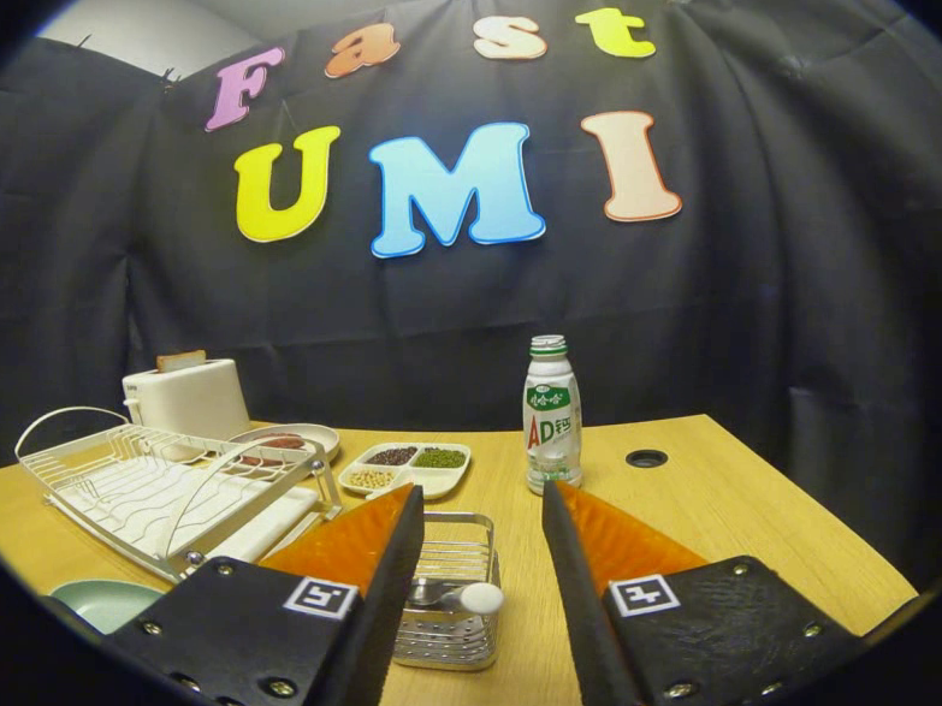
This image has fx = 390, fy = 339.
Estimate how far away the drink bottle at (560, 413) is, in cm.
39.7
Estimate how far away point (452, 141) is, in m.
0.73
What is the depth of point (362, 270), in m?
0.77
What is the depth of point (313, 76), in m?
0.76
